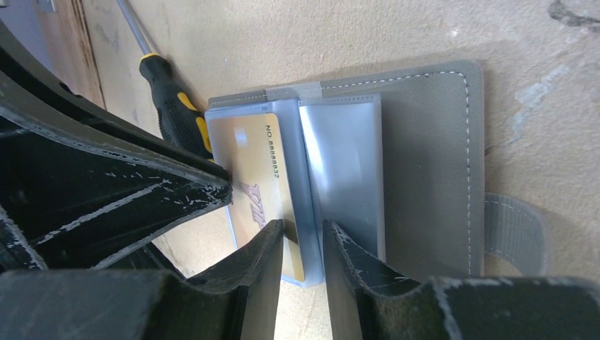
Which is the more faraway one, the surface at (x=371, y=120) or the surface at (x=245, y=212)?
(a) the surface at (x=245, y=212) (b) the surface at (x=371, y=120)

(a)

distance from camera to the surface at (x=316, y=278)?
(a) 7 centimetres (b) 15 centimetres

(b)

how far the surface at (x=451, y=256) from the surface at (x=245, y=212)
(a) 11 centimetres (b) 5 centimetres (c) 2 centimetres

(a)

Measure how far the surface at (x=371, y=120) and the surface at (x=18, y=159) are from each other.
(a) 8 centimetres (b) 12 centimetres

(b)

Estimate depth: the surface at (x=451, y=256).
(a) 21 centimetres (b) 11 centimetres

(b)

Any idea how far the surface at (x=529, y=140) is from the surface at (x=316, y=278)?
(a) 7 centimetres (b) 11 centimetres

(b)

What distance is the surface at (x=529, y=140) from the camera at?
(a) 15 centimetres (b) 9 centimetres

(b)

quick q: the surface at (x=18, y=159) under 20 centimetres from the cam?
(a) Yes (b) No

(a)

